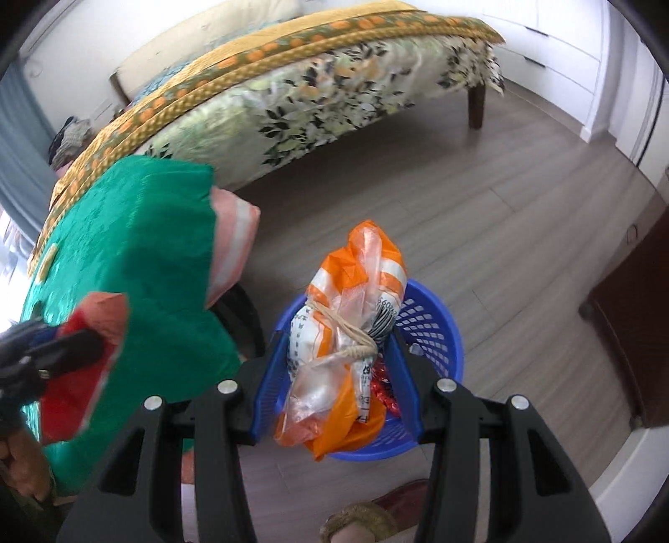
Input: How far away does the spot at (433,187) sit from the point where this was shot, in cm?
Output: Somewhere near 73.1 cm.
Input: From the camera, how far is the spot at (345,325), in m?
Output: That's 0.107 m.
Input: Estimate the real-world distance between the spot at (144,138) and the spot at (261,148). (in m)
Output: Best guess: 0.313 m.
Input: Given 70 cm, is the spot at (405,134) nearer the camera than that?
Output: no
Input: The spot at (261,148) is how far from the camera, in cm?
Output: It's roughly 56.4 cm from the lens.
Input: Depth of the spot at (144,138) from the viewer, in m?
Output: The camera is 0.432 m from the spot at (144,138).
